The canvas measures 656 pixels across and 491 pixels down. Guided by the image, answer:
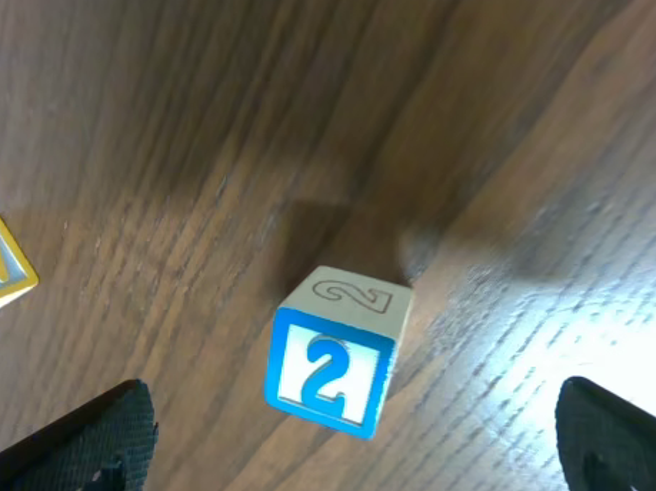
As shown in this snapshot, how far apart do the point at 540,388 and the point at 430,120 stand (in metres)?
0.080

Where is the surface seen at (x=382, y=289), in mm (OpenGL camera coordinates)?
(15, -12, -125)

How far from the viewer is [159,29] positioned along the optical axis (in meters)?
0.131

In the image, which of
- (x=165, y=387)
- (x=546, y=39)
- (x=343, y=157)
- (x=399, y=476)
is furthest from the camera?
(x=165, y=387)

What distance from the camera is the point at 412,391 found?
0.457 ft

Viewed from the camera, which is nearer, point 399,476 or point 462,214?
point 462,214

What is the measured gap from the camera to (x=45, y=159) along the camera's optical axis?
0.157 meters

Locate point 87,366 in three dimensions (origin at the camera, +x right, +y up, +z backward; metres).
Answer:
(-0.091, -0.046, -0.179)

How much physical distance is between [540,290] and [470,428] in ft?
0.159

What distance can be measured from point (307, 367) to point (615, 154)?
0.288 ft

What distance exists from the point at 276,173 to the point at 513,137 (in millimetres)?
64

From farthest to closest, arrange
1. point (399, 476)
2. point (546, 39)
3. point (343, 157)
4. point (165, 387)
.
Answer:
point (165, 387) → point (399, 476) → point (343, 157) → point (546, 39)

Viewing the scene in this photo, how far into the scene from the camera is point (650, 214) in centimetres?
10.6

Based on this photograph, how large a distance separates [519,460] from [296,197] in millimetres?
102

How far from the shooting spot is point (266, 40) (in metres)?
0.123

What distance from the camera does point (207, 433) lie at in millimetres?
170

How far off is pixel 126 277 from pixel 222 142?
0.062 m

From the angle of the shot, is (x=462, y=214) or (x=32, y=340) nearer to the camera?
(x=462, y=214)

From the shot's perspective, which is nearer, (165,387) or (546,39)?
(546,39)

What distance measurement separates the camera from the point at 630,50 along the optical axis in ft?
0.323

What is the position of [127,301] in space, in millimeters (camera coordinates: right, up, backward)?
(-69, -20, -164)

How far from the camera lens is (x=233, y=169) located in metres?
0.137

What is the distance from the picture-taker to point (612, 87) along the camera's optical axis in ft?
0.333
